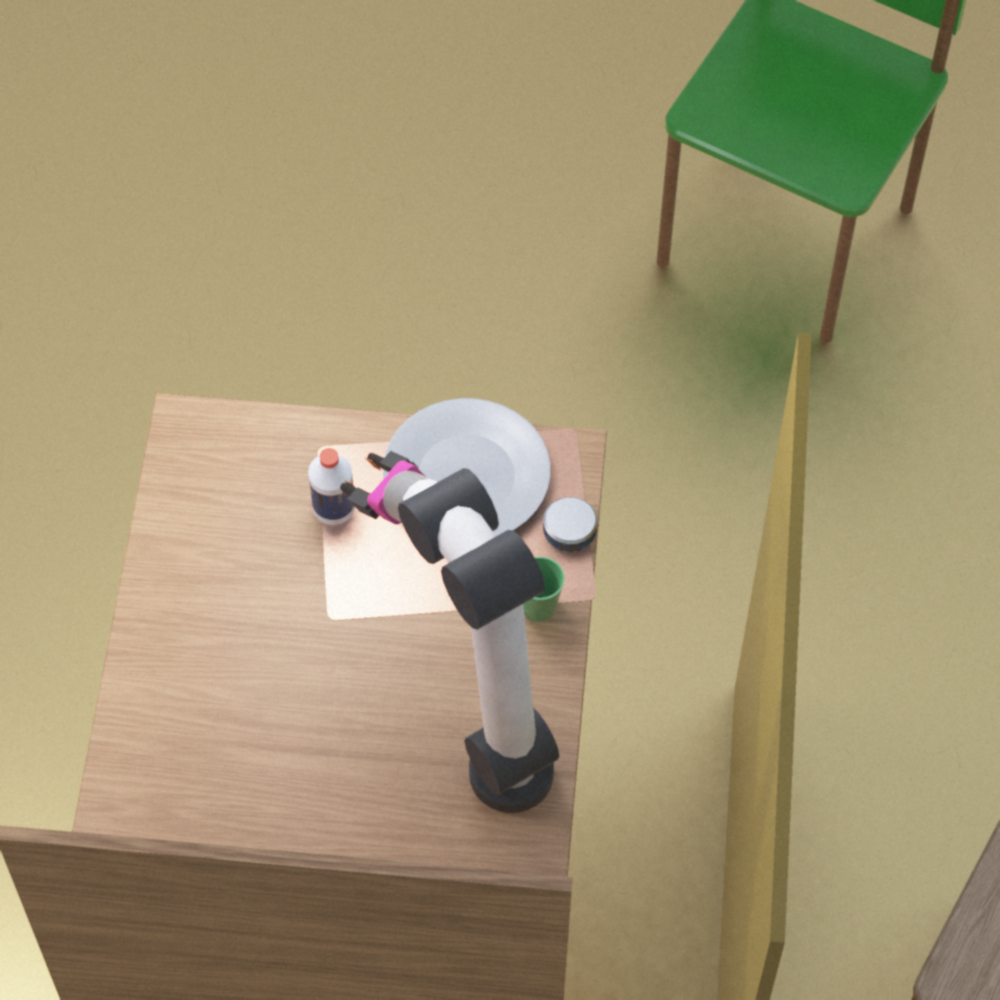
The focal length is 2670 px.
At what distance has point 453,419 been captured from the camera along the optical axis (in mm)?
4297

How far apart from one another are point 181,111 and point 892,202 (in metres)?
1.540

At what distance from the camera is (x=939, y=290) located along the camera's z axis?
553.7cm

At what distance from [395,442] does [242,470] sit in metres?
0.249

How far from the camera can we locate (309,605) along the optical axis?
413.9cm

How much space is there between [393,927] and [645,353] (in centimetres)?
207.6

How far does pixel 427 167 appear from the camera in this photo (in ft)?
18.679

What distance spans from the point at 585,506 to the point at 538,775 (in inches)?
18.45

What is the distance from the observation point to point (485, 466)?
4.262m

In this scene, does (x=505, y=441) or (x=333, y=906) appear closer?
(x=333, y=906)

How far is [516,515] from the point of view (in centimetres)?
420.2

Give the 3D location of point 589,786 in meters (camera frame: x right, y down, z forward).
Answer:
(0.167, 0.533, 4.962)

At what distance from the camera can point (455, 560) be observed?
354.5cm

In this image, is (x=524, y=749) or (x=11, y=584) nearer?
(x=524, y=749)

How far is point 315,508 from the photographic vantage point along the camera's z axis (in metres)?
4.192

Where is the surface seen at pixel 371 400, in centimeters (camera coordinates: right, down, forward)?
(-26.0, -20.1, 539.3)

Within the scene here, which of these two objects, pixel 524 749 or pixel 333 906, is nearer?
pixel 333 906

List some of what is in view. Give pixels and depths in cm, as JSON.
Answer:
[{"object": "bottle", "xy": [328, 487], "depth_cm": 411.8}]
